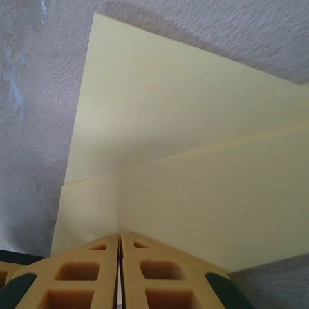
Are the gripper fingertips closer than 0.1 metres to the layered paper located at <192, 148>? yes
